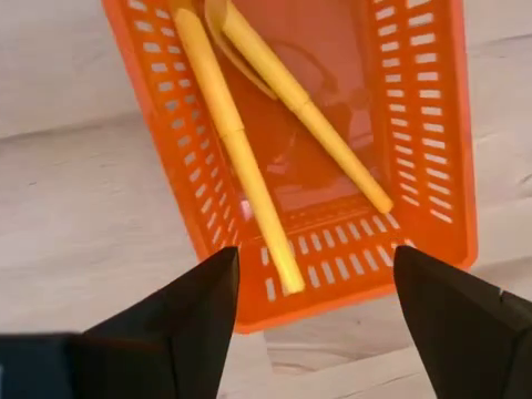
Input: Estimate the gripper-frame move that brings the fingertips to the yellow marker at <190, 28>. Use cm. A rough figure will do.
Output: 5 cm left; 7 cm up; 6 cm forward
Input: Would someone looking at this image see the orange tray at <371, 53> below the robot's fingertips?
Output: no
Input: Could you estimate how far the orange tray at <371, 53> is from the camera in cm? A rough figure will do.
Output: 18 cm
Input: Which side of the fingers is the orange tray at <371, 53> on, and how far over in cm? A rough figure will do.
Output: 3 cm right
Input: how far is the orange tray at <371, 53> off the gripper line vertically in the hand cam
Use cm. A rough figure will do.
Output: 6 cm up
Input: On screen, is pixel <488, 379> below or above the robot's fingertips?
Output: below
